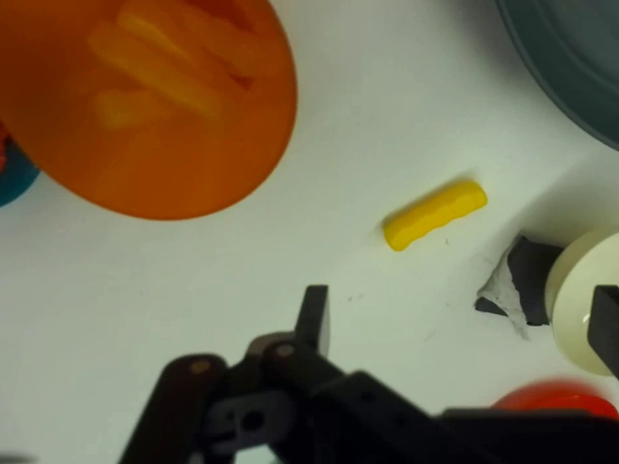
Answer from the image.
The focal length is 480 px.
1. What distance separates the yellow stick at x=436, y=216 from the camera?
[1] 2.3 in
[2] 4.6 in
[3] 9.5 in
[3]
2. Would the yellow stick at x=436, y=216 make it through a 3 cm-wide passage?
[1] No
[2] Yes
[2]
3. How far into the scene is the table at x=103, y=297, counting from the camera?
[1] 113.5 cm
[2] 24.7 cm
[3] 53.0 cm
[2]
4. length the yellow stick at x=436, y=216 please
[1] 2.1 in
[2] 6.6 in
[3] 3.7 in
[1]
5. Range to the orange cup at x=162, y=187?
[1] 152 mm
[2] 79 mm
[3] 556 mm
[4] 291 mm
[1]
